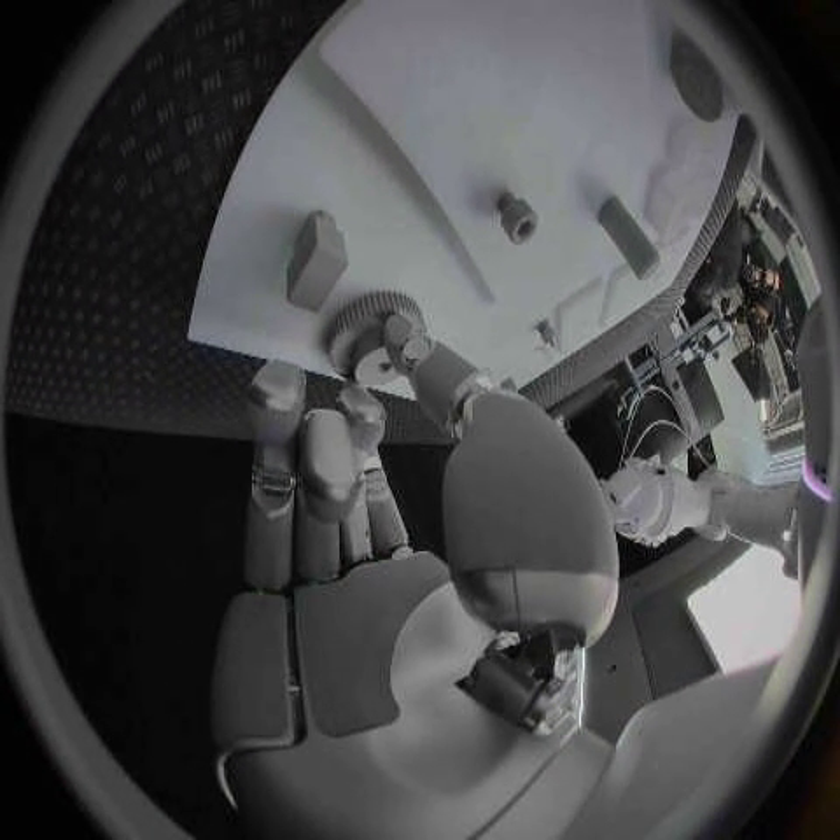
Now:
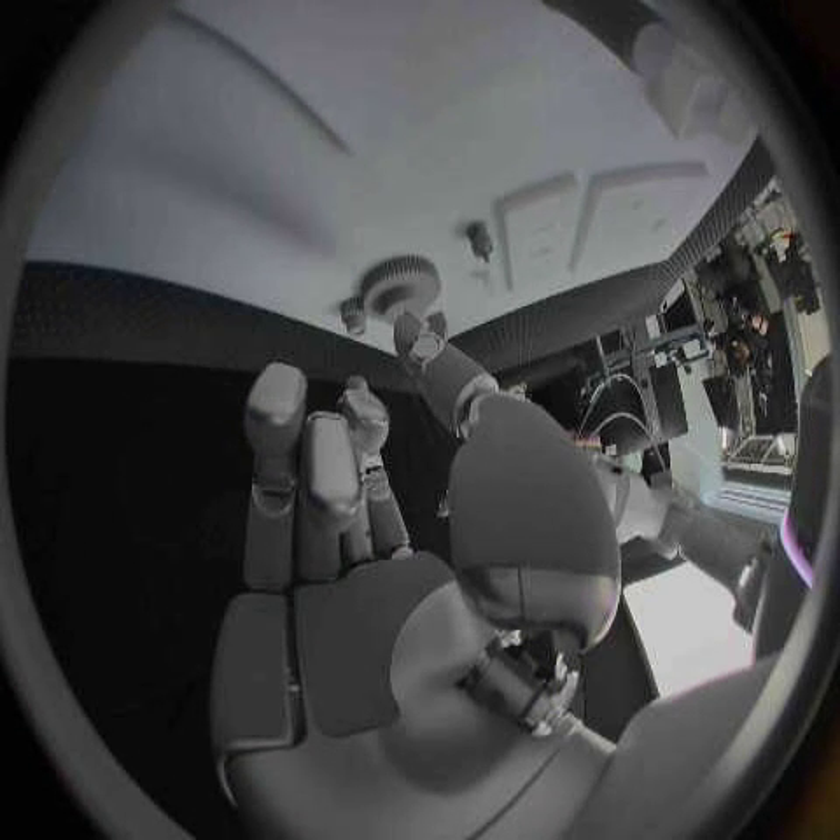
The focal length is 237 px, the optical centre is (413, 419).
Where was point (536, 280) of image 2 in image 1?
[576, 340]
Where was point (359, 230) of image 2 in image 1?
[477, 339]
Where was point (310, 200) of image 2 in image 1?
[456, 327]
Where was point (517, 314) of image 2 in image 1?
[561, 364]
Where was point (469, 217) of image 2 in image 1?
[539, 319]
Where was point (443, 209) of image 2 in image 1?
[526, 318]
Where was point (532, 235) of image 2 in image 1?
[576, 317]
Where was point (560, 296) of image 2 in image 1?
[593, 342]
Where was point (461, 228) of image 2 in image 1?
[533, 325]
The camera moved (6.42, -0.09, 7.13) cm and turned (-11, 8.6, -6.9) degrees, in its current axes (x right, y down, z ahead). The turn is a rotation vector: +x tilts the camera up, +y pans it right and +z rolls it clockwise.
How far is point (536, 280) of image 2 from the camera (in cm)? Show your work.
Match in image 1: (576, 340)
Lens distortion: too large to triangulate
Depth ≈ 20.0 cm
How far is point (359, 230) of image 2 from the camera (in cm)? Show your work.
Match in image 1: (477, 339)
Lens distortion: too large to triangulate
Depth ≈ 11.4 cm
